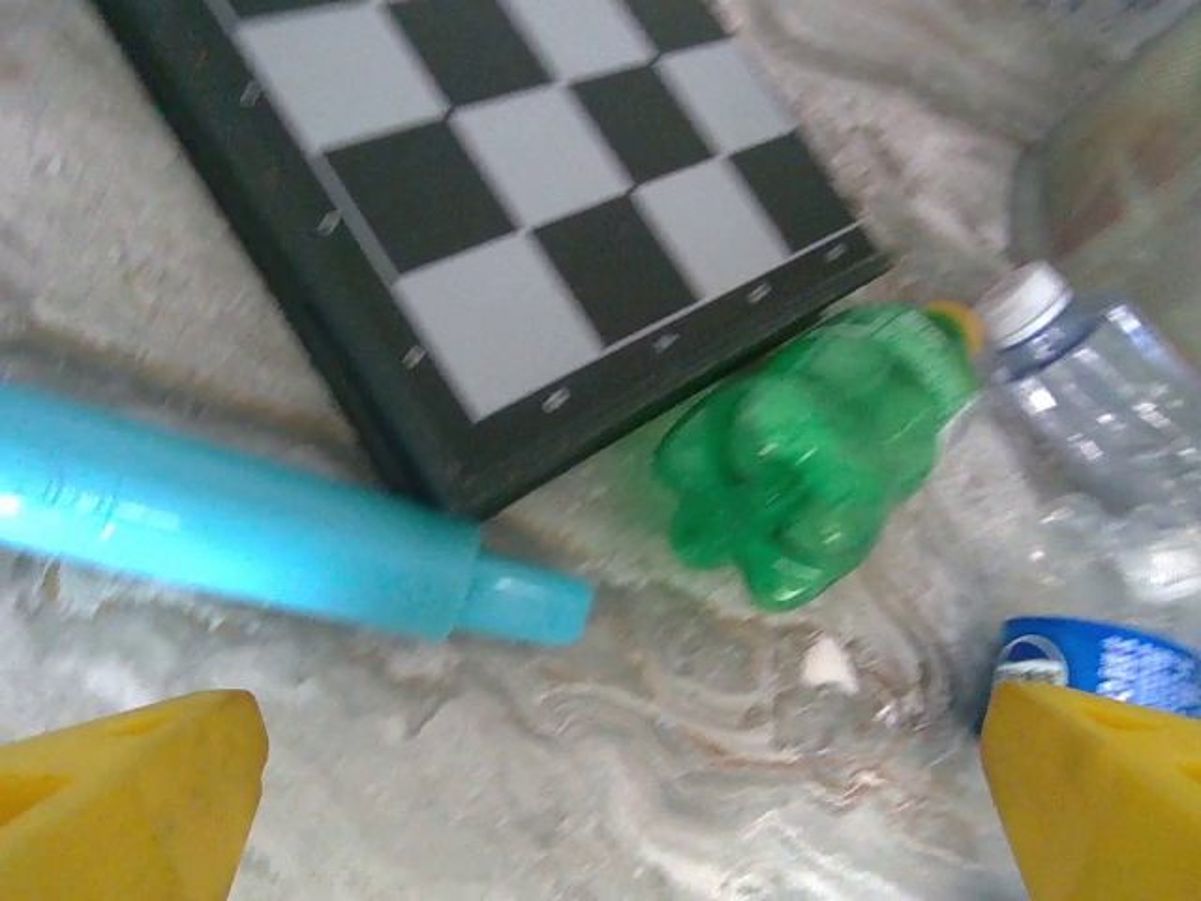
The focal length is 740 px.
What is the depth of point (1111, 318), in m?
0.279
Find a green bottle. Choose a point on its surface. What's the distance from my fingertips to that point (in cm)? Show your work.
Where the fingertips would meet: pixel (619, 728), depth ~ 9.3 cm
Green bottle: pixel (790, 464), depth ~ 17.9 cm
Forward = object depth - fingertip depth = 17.9 - 9.3 = 8.6 cm
Right of the fingertips ~ 4.3 cm
Down from the fingertips ~ -3.2 cm
Straight-line distance = sqrt(forward**2 + right**2 + down**2) = sqrt(8.6**2 + 4.3**2 + (-3.2)**2) = 10.1 cm
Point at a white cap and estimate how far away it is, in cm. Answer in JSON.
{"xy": [1033, 295], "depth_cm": 28.2}
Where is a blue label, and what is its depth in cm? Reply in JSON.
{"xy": [1102, 657], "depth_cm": 21.9}
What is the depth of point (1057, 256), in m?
0.328
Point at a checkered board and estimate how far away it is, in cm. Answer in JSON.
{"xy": [528, 216], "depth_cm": 20.2}
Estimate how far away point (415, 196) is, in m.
0.191
